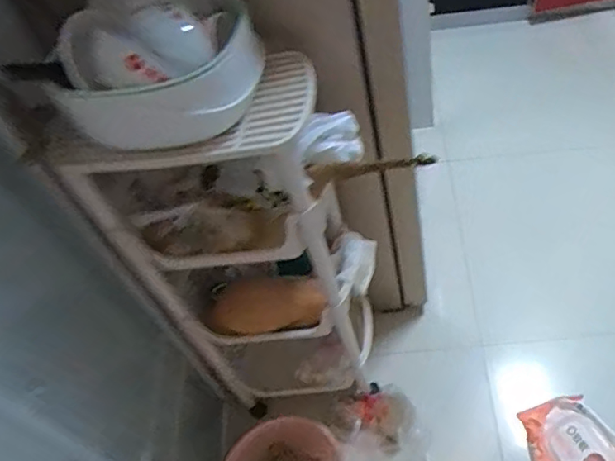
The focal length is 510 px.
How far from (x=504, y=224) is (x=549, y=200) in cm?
25.9

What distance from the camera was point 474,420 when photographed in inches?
47.66

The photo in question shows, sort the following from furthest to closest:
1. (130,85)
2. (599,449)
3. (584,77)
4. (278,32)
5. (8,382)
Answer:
(584,77) → (278,32) → (8,382) → (130,85) → (599,449)

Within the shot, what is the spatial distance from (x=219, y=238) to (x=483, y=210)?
1.112 meters

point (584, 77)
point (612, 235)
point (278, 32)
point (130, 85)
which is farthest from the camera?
point (584, 77)

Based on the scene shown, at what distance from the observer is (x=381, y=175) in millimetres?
1117

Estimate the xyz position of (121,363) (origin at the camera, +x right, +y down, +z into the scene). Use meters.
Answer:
(-0.334, 0.242, 1.034)

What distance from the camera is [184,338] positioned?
1.134 meters

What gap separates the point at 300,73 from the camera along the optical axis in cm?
80.6

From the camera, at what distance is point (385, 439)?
1.236m

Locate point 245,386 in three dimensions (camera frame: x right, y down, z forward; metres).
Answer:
(-0.146, 0.393, 1.367)

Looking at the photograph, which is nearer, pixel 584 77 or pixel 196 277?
pixel 196 277

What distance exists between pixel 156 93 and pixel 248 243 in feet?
1.141

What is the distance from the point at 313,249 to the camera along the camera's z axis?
3.093ft

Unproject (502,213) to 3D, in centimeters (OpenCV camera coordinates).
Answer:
(70.5, -6.0, 174.6)

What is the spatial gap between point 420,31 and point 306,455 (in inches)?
53.58

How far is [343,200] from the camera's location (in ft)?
3.723

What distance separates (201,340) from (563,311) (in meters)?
1.026

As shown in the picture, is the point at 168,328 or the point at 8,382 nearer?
the point at 8,382

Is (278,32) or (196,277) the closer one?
(278,32)

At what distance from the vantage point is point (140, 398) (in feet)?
3.567

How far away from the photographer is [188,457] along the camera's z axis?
1.228m

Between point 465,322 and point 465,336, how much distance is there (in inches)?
1.89
